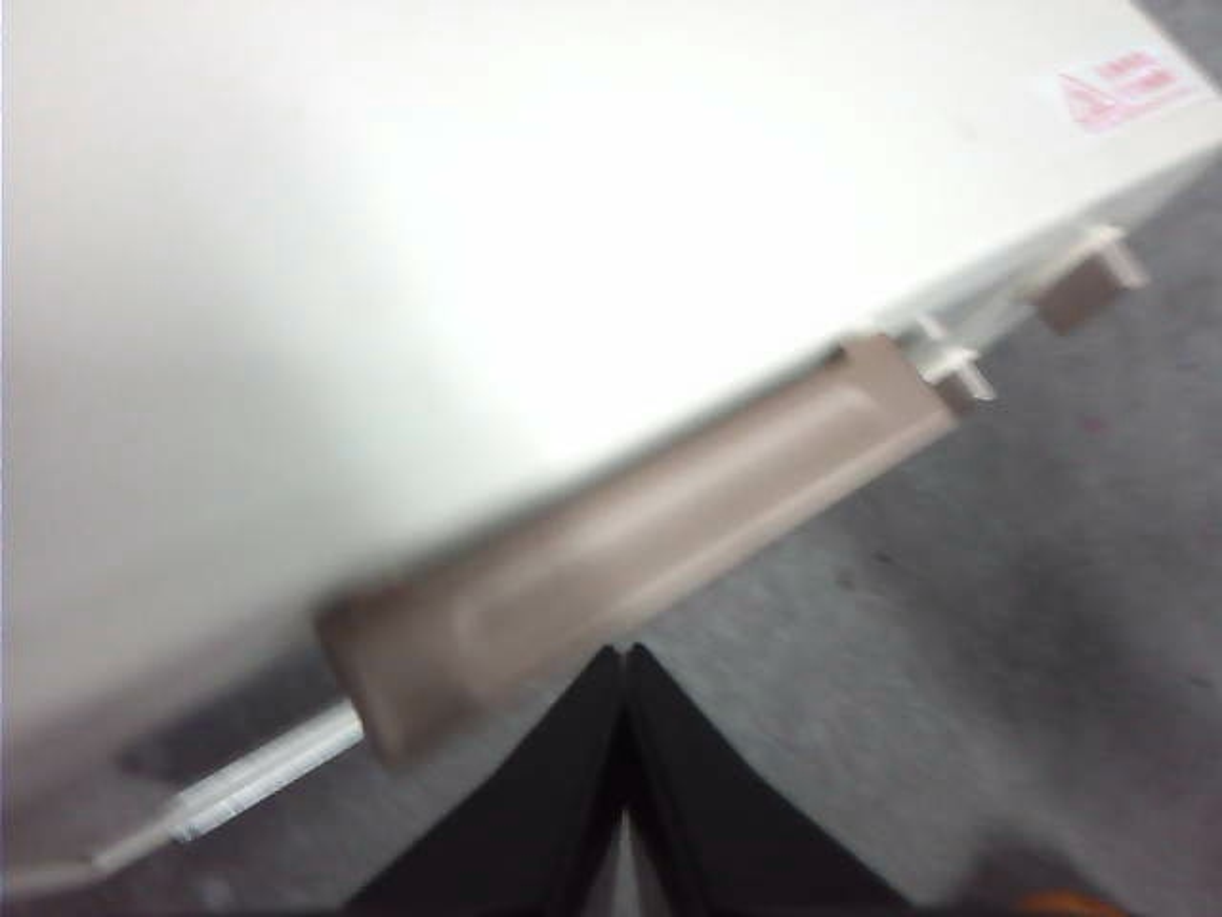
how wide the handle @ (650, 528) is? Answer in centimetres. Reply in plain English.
The handle @ (650, 528) is approximately 2.7 cm in width.
